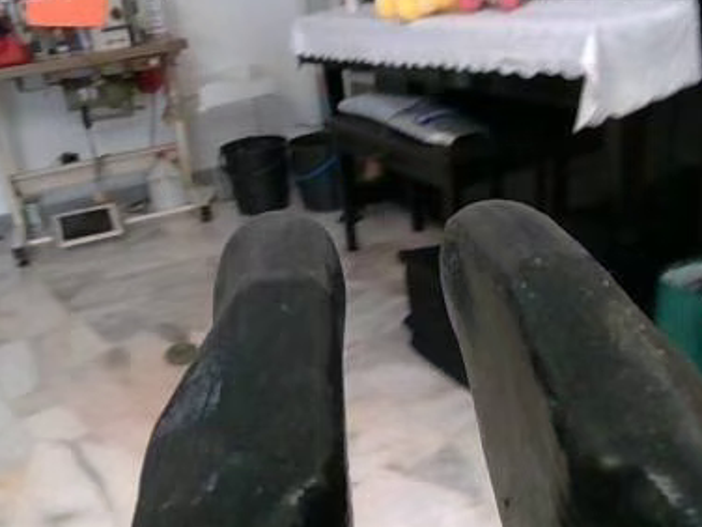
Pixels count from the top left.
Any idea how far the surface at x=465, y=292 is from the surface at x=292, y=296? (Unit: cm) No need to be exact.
3 centimetres

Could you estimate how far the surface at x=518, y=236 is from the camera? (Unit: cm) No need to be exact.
8 centimetres

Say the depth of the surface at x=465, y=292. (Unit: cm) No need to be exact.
9 centimetres

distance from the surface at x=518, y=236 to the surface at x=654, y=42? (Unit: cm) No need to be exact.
146 centimetres

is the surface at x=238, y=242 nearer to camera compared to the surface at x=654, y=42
Yes

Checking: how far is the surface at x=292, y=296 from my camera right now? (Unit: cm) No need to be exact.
7 centimetres

